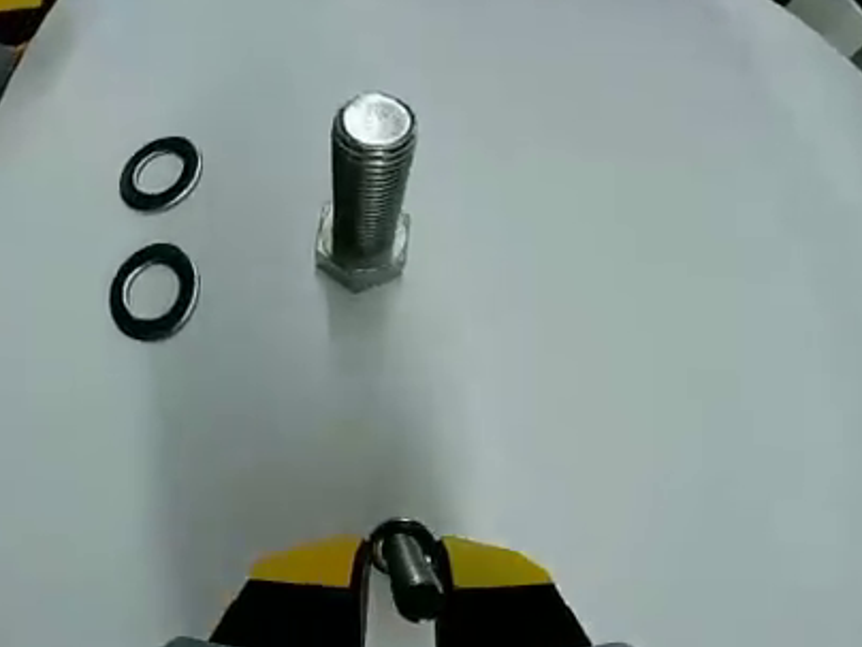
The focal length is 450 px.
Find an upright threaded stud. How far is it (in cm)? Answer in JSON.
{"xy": [370, 184], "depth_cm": 10.2}
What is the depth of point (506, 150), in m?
0.171
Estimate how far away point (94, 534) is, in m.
0.124
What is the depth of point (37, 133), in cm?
16.0
